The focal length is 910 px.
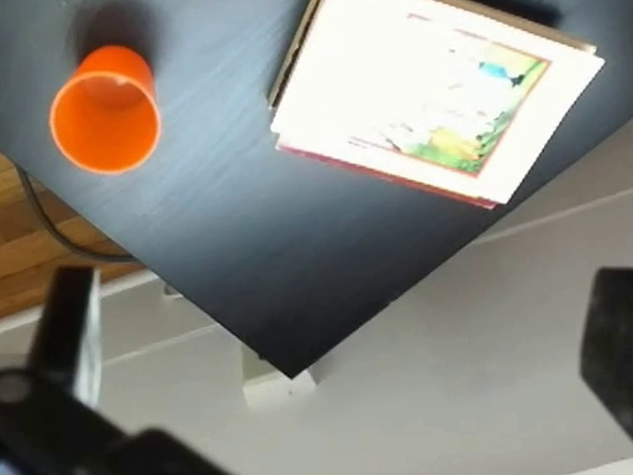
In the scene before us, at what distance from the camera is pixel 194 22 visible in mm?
669

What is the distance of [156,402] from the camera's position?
1.071 m

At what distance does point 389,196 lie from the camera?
763mm

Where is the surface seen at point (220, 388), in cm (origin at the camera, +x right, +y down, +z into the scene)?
(-11.3, 17.5, 105.2)

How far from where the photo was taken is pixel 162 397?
1.072 metres

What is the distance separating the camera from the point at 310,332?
830mm

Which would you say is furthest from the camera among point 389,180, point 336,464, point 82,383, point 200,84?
point 336,464

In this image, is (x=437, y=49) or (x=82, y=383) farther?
(x=437, y=49)

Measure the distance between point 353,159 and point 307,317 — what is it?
7.24 inches

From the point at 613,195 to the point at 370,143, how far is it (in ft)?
1.725

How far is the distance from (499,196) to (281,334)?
0.238 metres

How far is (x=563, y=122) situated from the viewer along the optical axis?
0.741m

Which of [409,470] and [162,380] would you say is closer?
[409,470]

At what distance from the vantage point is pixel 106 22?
2.169ft

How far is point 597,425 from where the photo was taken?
0.846 m

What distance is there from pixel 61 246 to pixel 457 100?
896mm

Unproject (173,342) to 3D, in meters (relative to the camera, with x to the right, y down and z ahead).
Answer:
(-0.185, 0.136, 1.160)

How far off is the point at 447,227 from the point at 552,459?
0.225 m

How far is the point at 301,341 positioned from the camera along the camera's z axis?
2.738ft

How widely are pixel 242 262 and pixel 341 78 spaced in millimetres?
206

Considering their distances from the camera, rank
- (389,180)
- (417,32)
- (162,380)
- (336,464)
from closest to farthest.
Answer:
(417,32)
(389,180)
(336,464)
(162,380)

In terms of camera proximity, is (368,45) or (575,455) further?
(575,455)

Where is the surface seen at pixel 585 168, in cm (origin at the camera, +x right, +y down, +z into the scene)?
(32.6, -8.7, 118.9)
